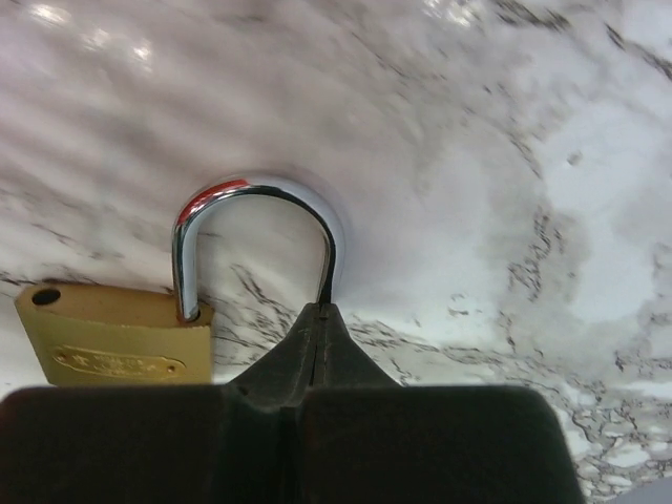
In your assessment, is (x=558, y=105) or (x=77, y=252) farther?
(x=77, y=252)

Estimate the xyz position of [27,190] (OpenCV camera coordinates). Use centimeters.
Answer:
(-9.7, -2.0, 12.6)

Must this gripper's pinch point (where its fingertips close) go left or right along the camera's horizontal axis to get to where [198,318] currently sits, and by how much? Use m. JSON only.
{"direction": "left", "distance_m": 0.045}

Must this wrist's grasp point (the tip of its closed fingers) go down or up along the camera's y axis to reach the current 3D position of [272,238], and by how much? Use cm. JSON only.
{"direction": "up", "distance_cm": 2.5}

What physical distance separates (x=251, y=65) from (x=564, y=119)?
8.5cm

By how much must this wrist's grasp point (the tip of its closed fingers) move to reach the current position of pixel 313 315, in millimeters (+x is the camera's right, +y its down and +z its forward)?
(-2, -1, -22)

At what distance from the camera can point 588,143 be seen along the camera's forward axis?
0.381 feet

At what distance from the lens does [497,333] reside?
0.169m

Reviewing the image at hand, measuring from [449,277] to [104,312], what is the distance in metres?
0.123

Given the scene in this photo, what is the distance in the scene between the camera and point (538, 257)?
5.64 inches

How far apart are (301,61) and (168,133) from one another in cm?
4.3

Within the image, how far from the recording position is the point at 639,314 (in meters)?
0.162

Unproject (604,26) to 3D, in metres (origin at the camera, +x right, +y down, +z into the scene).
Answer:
(0.063, -0.054, 0.097)

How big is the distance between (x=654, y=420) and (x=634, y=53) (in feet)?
0.659

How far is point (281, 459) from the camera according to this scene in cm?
5.4

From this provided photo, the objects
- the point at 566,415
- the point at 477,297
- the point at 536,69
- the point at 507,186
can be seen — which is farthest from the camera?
the point at 566,415

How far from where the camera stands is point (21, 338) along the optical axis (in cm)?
17.2

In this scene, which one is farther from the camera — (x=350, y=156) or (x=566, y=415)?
(x=566, y=415)

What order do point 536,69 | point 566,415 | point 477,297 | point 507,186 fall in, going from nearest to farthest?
point 536,69 < point 507,186 < point 477,297 < point 566,415

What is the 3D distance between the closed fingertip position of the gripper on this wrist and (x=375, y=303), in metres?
0.022

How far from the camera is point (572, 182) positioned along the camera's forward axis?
124 millimetres

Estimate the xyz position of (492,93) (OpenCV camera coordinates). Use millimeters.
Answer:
(41, -42, 108)

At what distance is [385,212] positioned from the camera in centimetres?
13.2

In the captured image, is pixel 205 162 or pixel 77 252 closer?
pixel 205 162

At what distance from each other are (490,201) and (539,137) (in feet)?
0.075

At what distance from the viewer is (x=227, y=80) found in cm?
10.6
